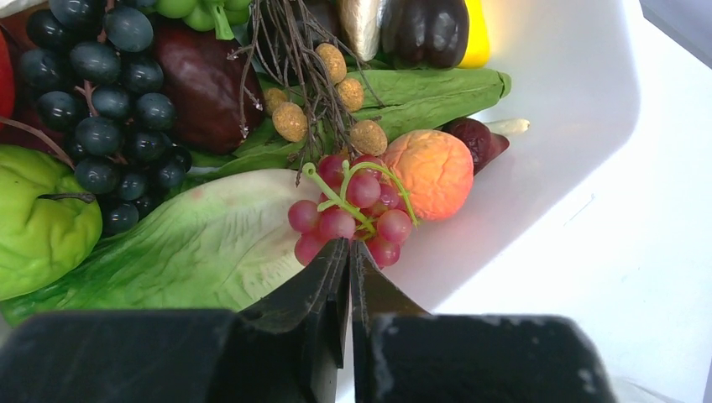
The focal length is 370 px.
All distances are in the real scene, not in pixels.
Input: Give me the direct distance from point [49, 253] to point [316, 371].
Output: 0.139 meters.
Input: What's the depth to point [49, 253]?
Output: 0.147 meters.
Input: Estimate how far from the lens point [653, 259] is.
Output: 0.548 meters.
